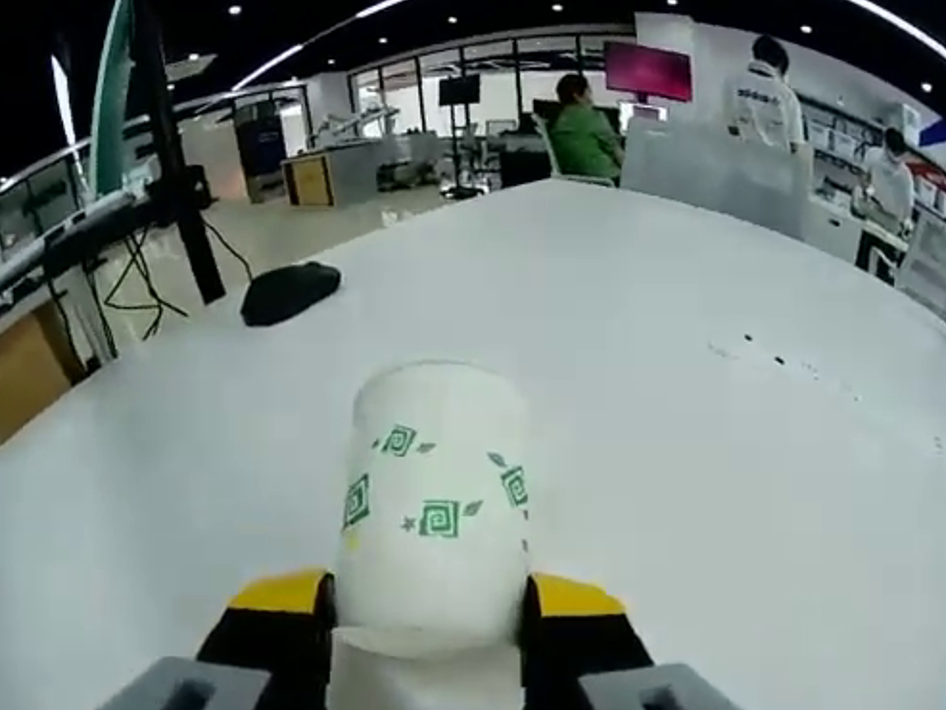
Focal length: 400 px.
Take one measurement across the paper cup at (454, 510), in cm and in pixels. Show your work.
Physical span ≈ 5.2 cm
Endpoints: (344, 507), (526, 512)
Span in pixels = sqrt((526 - 344)^2 + (512 - 507)^2) = 182 px
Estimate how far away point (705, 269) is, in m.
0.369
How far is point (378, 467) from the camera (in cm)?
11.1
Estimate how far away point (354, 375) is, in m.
0.263
